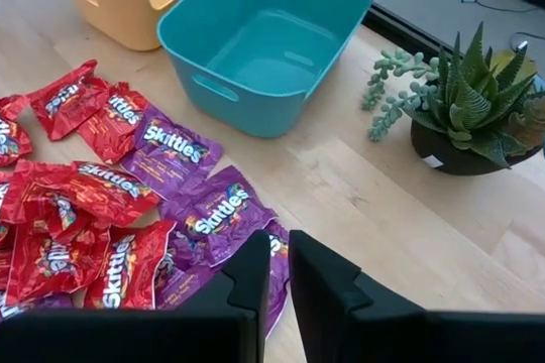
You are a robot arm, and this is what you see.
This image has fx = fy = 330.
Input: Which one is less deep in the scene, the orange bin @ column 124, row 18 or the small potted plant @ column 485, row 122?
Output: The small potted plant.
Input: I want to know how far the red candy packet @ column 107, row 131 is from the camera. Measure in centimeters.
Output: 31.6 centimeters.
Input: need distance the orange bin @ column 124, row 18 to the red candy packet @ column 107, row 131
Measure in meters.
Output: 0.121 meters.
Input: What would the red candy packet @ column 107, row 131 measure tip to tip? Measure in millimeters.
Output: 72 millimeters.
